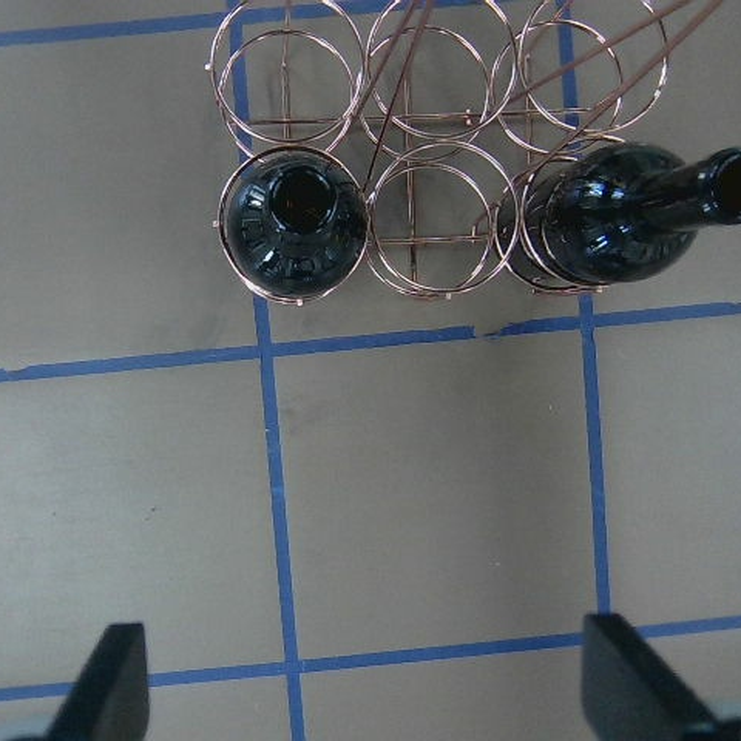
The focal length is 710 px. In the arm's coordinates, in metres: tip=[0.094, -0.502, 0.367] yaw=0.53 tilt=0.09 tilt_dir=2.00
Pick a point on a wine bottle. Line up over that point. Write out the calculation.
Wine bottle: pixel (619, 215)
Where the gripper would land: (320, 446)
Offset right in the image ≈ 0.143 m
Offset up in the image ≈ 0.131 m
Image right, in the arm's axes = (cos(yaw), sin(yaw)) = (cos(0.53), sin(0.53)) = (0.863, 0.506)
Image up, in the arm's axes = (-sin(yaw), cos(yaw)) = (-0.506, 0.863)
Move = offset right × image right + offset up × image up = 0.143 × (0.863, 0.506) + 0.131 × (-0.506, 0.863) = (0.057, 0.185) m
Target = tip + move = (0.094, -0.502) + (0.057, 0.185) = (0.151, -0.317) m
Length of the move = √(0.057² + 0.185²) = 0.194 m
Lined up to begin with (within 0.02 m)? 0.194 ≥ 0.02, so no
